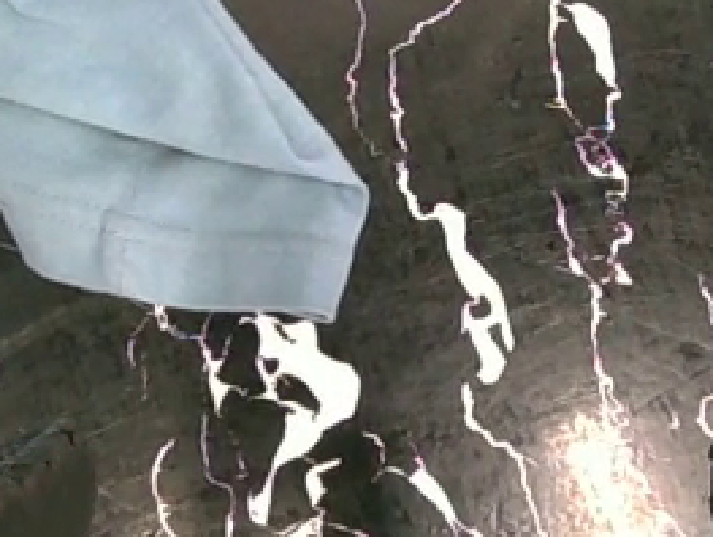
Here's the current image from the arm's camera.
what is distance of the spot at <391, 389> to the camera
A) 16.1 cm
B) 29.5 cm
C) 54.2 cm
B
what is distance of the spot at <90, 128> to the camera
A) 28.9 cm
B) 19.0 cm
A
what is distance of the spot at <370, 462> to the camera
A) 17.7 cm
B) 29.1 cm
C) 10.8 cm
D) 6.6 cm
B
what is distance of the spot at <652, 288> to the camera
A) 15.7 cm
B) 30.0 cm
B
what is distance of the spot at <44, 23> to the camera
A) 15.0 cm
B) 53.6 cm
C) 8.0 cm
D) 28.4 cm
D
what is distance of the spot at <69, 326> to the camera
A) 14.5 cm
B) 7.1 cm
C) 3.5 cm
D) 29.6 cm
D
